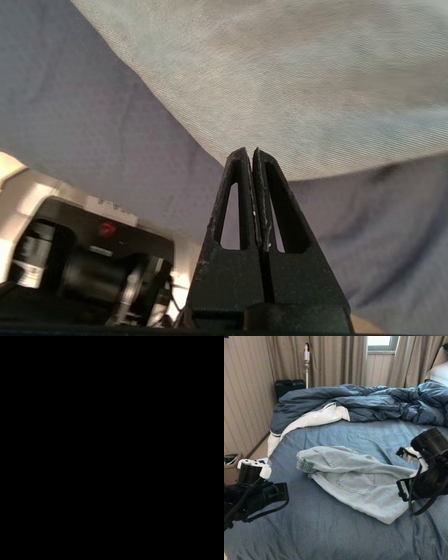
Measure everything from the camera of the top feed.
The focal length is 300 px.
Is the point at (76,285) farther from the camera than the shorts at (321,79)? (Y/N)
Y.
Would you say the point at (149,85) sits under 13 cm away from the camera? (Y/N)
N.
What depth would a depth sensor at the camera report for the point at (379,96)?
About 17 cm.
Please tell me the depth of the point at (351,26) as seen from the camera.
About 16 cm.
